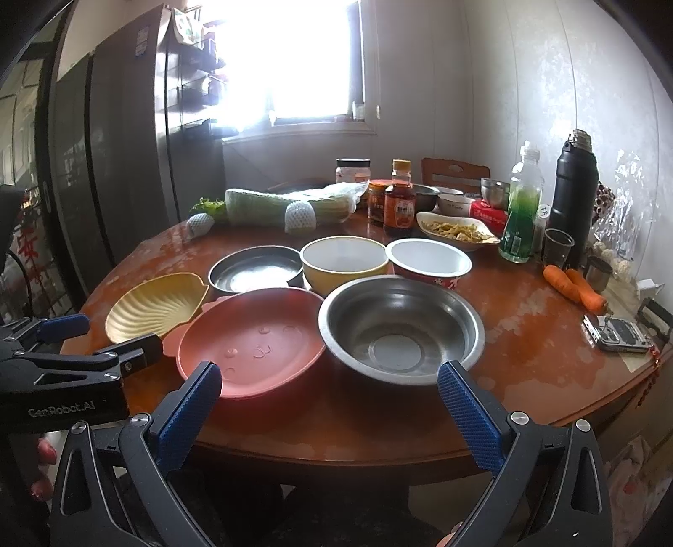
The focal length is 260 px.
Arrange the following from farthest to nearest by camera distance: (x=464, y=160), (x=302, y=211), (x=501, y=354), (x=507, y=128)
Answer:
(x=464, y=160)
(x=507, y=128)
(x=302, y=211)
(x=501, y=354)

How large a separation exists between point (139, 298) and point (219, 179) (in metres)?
1.278

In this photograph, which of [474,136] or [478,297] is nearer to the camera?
[478,297]

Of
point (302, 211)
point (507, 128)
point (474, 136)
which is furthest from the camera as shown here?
point (474, 136)

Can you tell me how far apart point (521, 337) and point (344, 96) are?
160.1 cm

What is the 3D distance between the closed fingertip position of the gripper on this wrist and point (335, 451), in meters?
0.083

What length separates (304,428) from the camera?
0.570 ft

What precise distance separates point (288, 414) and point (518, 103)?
4.719ft

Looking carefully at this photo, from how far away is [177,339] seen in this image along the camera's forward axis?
0.211 meters

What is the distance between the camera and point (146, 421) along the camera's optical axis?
60 millimetres

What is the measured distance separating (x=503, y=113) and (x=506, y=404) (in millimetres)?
1417

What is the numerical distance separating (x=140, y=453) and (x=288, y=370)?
0.171 meters

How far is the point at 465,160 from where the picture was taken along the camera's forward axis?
1.348m

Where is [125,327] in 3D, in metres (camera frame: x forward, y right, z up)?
(0.245, -0.257, -0.049)

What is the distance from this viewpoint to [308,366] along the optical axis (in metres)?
0.189

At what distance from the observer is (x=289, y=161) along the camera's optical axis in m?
1.388

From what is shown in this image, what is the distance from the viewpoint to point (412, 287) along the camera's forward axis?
26.7 centimetres

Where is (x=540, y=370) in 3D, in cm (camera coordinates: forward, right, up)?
(19.8, 21.9, -8.6)

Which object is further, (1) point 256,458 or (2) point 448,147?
(2) point 448,147

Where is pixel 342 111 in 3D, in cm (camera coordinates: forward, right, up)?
(131.2, 6.0, 107.1)

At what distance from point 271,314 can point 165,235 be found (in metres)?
0.503

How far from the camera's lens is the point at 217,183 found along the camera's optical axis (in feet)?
4.230

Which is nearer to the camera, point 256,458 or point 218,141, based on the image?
point 256,458

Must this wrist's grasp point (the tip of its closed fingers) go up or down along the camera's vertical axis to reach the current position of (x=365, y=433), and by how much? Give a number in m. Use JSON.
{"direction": "down", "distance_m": 0.070}

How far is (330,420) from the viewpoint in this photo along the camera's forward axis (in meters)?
0.181

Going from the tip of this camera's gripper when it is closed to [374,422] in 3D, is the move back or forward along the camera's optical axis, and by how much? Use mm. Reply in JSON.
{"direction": "forward", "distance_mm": 48}

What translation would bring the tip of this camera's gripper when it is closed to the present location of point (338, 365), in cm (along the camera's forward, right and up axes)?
(9.8, 0.4, -3.2)
